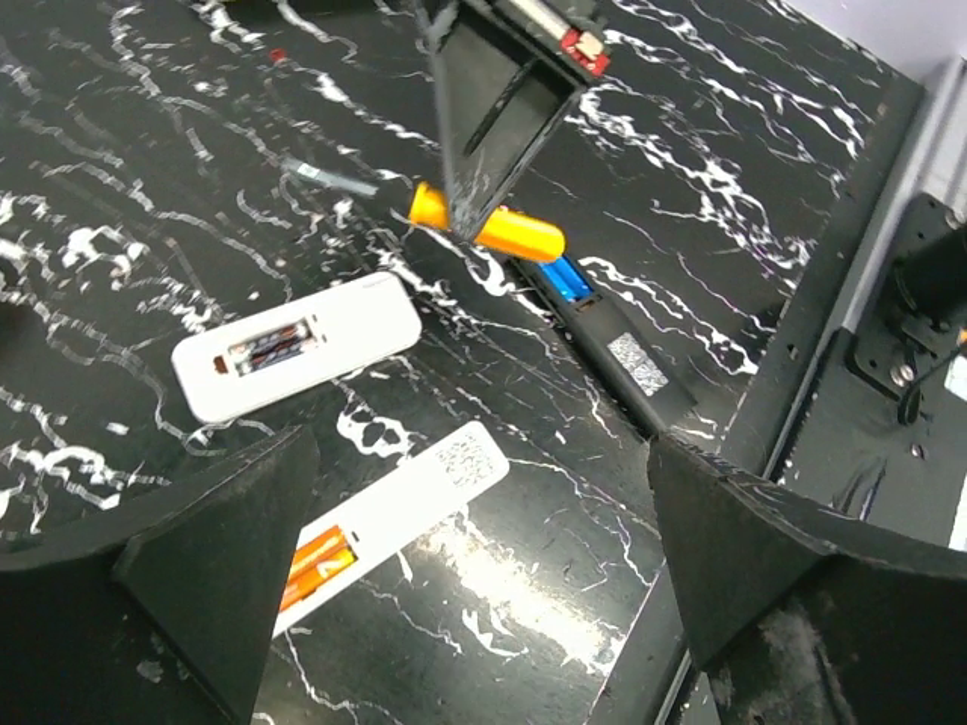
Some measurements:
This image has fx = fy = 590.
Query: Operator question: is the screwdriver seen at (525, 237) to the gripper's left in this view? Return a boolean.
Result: false
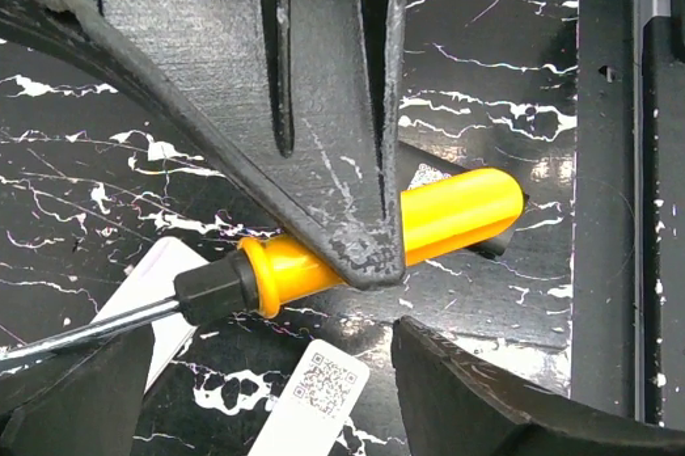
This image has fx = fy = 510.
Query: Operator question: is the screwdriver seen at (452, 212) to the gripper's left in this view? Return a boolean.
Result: false
